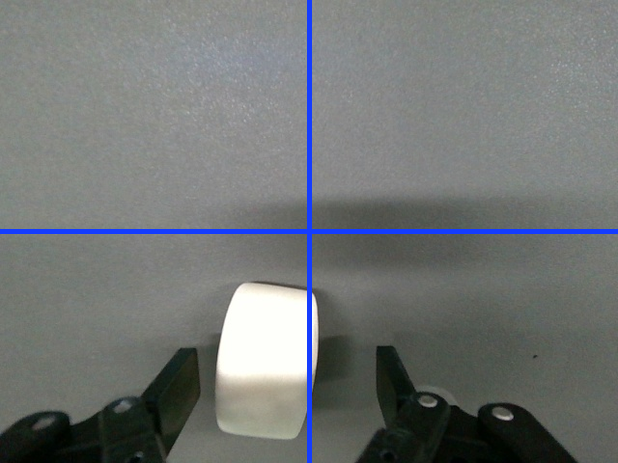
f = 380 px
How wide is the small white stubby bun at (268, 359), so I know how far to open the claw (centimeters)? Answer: roughly 3.7 centimetres
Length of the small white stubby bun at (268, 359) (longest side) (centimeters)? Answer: roughly 5.8 centimetres
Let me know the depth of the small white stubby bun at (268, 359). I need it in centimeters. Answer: roughly 13.4 centimetres
